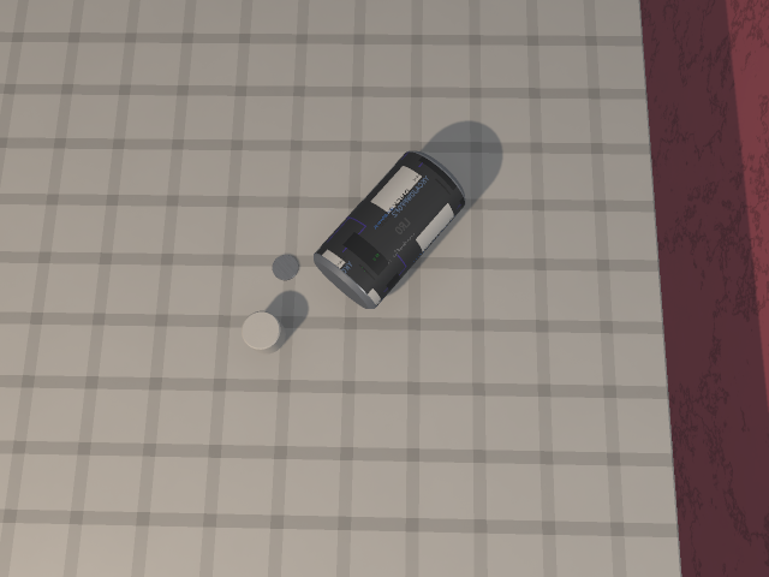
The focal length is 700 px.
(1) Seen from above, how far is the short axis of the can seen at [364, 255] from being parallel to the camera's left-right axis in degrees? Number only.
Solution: 45
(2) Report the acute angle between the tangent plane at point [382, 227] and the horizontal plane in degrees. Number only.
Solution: 3
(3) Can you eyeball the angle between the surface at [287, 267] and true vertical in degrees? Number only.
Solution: 90
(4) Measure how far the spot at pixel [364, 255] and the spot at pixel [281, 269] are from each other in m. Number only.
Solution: 0.10
